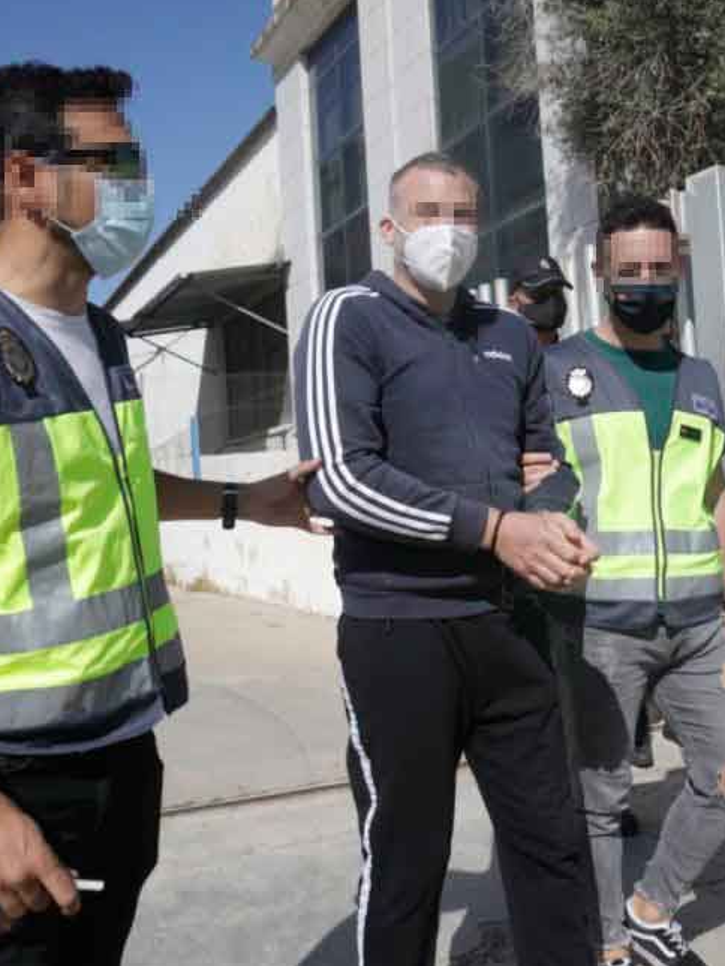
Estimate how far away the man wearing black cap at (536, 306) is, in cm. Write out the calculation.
Endpoints: (513, 279), (560, 336)
True size ≈ 31.0 cm
Size in pixels = sqrt((560 - 513)^2 + (336 - 279)^2) = 74 px
Focal length ≈ 1080 px
Distance from the camera = focal length * true size / size in pixels = 1080 * 31.0 / 74 = 452.4 cm
